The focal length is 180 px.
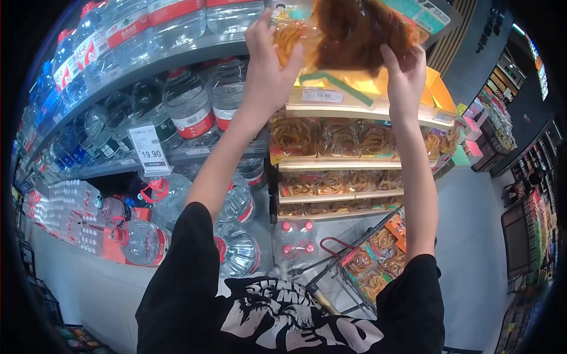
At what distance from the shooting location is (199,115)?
501 millimetres

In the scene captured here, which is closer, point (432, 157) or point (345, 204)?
point (432, 157)

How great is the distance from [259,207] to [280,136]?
47.5 centimetres

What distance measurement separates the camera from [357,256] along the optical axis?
3.231ft

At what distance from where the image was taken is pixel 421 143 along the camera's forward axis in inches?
8.17

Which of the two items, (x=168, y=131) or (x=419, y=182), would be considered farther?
(x=168, y=131)

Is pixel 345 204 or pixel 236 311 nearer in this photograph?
pixel 236 311

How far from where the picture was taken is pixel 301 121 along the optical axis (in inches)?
24.26

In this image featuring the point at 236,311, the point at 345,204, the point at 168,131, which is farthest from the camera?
the point at 345,204

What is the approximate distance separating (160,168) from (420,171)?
80.1 centimetres

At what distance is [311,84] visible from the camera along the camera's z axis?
0.944 feet

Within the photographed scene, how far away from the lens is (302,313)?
0.33 meters

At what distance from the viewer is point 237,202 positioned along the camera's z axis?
756 mm

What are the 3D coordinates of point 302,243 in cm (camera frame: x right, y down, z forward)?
(8.2, 40.2, 120.7)

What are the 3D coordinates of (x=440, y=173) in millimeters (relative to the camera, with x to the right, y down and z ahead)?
(1258, -91, 1144)

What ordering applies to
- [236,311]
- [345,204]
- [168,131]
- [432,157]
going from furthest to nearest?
[345,204], [432,157], [168,131], [236,311]

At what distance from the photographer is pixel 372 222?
1570mm

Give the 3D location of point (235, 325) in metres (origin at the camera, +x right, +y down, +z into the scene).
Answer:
(-0.075, 0.190, 0.183)

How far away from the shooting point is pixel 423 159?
8.47 inches

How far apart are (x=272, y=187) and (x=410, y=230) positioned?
4.241 ft

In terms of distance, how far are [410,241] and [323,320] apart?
22.6 centimetres

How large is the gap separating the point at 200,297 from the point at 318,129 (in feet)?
2.15

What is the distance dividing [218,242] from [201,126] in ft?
1.26
